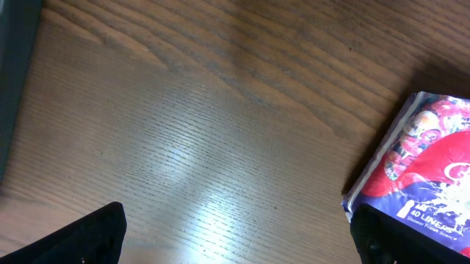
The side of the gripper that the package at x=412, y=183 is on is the right.
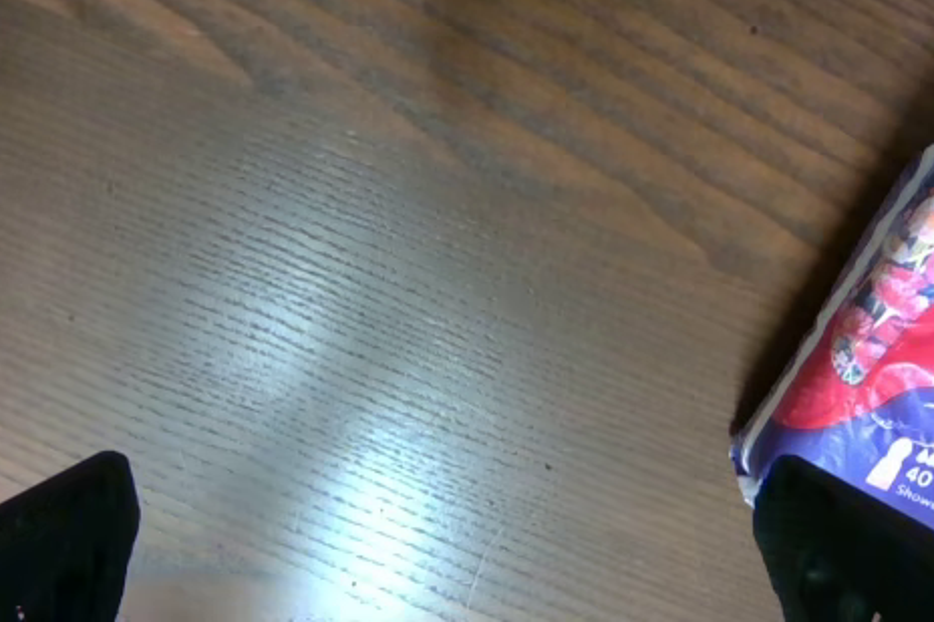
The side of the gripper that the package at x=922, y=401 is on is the right.
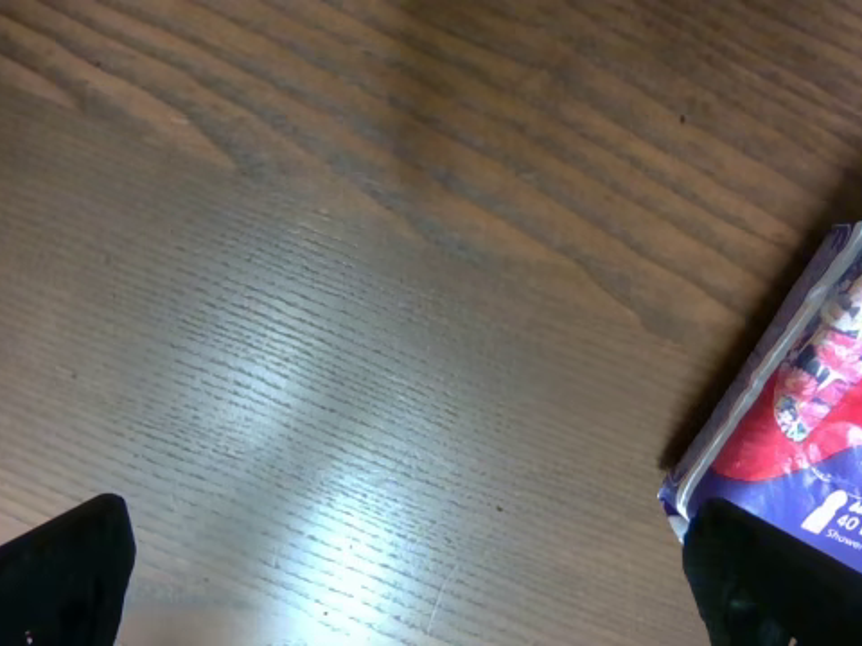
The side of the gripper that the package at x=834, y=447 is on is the right.
